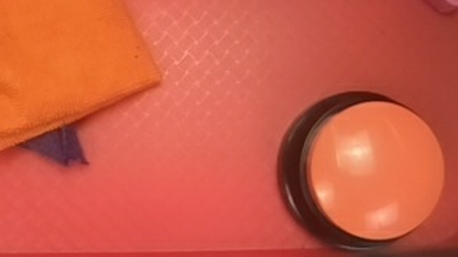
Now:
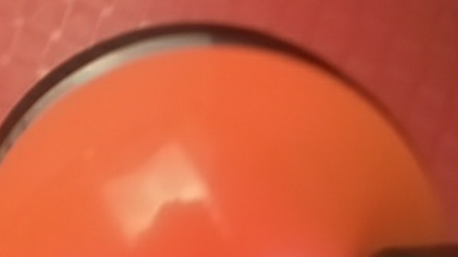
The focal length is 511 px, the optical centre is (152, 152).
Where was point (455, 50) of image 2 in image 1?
out of view
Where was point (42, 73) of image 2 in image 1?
[327, 92]
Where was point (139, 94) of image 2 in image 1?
[381, 112]
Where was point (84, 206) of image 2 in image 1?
[357, 134]
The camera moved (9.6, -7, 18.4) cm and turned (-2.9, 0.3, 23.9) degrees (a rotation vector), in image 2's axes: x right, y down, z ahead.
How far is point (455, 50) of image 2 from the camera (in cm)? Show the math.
Match in image 1: out of view, so can't triangulate
Depth by eye ~ 10.5 cm
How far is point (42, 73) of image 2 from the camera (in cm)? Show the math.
Match in image 1: (327, 92)
Lens distortion: small
Corrected for the turn = (327, 92) rotated by (2.9, -0.3, -23.9) degrees = (281, 0)
Disparity in x = 281 - 42 = 239 px
Pixels from centre = 281 - 152 = 129 px
Depth = (focal length * move right - pixels from centre * move ahead) / disparity = (511 * 9.6 - 129 * 18.4) / 239 = (4905.6 - 2373.6) / 239 = 2532 / 239 = 10.6 cm
